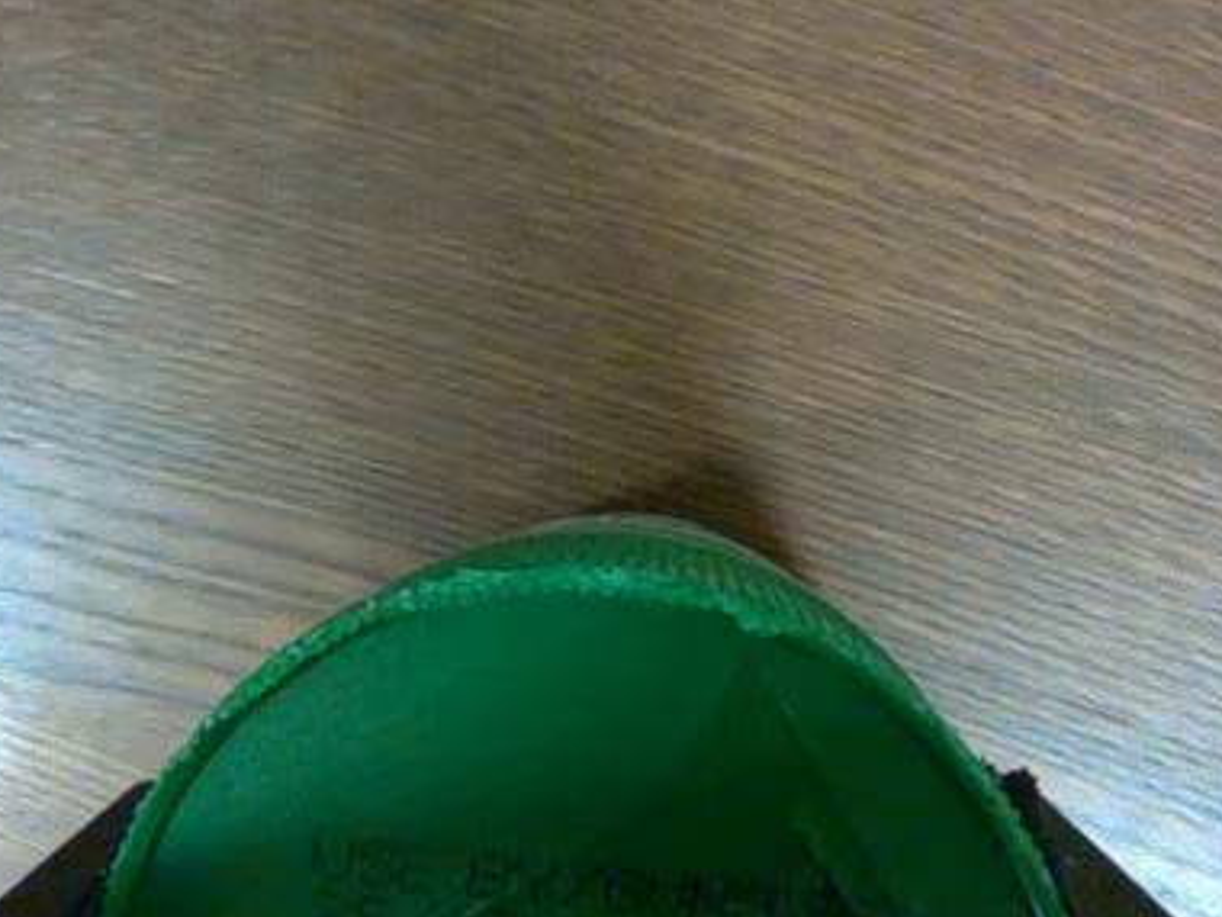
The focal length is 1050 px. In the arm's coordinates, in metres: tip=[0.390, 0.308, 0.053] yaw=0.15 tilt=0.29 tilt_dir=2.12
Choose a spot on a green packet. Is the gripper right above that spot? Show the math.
Green packet: at (580, 809)
Going straight down, the gripper lands at: (557, 849)
Gap right in the image ≈ 0.005 m
Gap up in the image ≈ 0.017 m
Image right, in the arm's axes = (cos(yaw), sin(yaw)) = (cos(0.15), sin(0.15)) = (0.989, 0.149)
Image up, in the arm's axes = (-sin(yaw), cos(yaw)) = (-0.149, 0.989)
Move = gap right × image right + gap up × image up = 0.005 × (0.989, 0.149) + 0.017 × (-0.149, 0.989) = (0.002, 0.018) m
Target = tip + move = (0.390, 0.308) + (0.002, 0.018) = (0.392, 0.326) m
Length of the move = √(0.002² + 0.018²) = 0.018 m
Lined up (within 0.02 m)? 0.018 < 0.02, so yes
